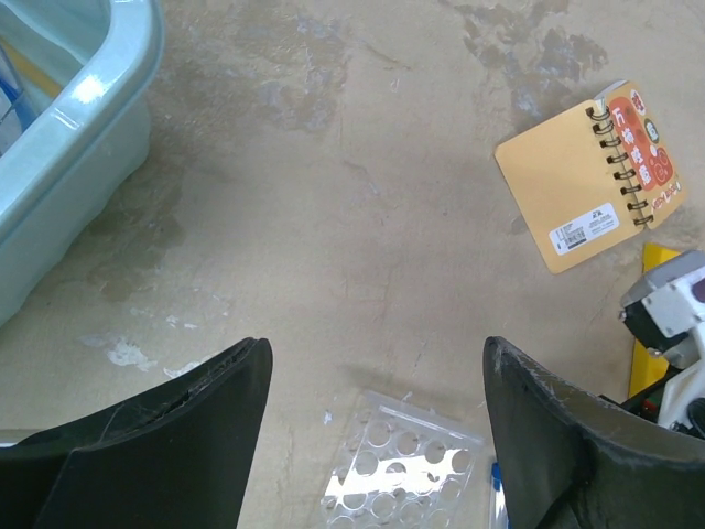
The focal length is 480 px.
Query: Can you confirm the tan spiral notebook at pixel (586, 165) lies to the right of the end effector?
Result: yes
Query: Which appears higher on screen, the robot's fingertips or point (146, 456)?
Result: the robot's fingertips
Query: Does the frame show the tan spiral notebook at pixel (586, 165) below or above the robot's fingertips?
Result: above
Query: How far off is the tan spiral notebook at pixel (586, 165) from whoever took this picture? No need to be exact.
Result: 0.34 m
